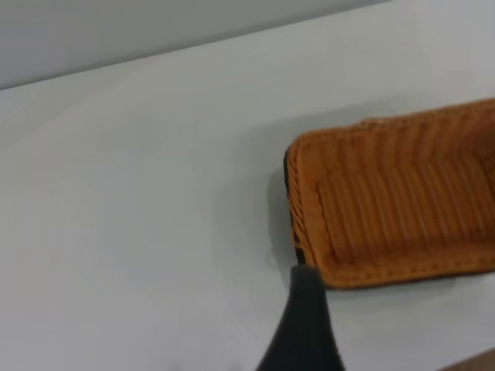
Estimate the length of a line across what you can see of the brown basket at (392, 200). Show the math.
True span ≈ 20.1 cm
Edges: (387, 118), (408, 280)
Span in pixels = √((408 − 387)² + (280 − 118)²) = 163 px
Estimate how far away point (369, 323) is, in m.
0.641
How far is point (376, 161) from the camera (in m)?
0.655
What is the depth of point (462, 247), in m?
0.596
